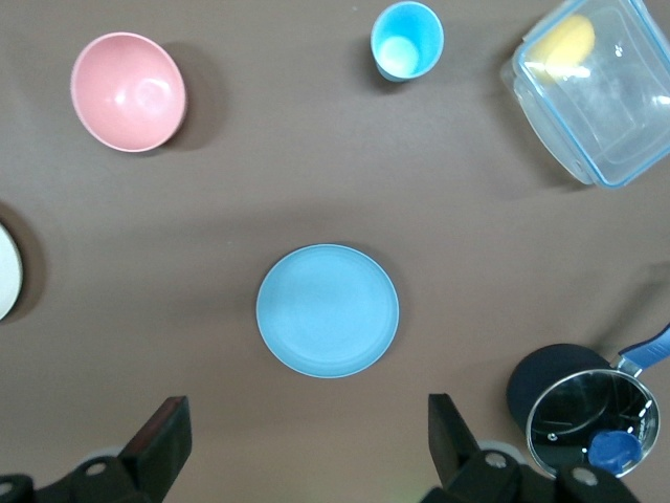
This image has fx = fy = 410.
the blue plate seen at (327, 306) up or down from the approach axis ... down
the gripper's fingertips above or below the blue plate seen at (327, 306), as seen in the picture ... below
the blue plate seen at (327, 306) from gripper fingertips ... 426mm
